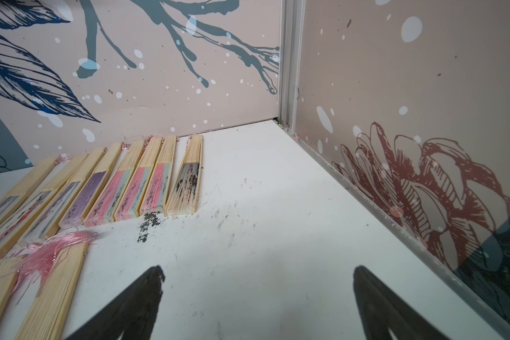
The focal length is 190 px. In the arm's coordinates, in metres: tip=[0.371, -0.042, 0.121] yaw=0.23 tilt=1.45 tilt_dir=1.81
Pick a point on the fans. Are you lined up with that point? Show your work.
Fans: pixel (123, 184)
Spot straight below the gripper: below the image
Offset right in the image: about -0.216 m
Offset up in the image: about 0.184 m
Image right, in the arm's axes = (cos(yaw), sin(yaw)) = (cos(0.23), sin(0.23)) = (0.974, 0.228)
Image up, in the arm's axes = (-sin(yaw), cos(yaw)) = (-0.228, 0.974)
Move = offset right * image right + offset up * image up = -0.216 * (0.974, 0.228) + 0.184 * (-0.228, 0.974) = (-0.252, 0.130) m
Target = tip + move = (0.371, -0.042) + (-0.252, 0.130) = (0.119, 0.088) m
Length of the move = sqrt((-0.252)^2 + 0.130^2) = 0.284 m
Lined up (within 0.02 m)? 0.284 >= 0.02, so no
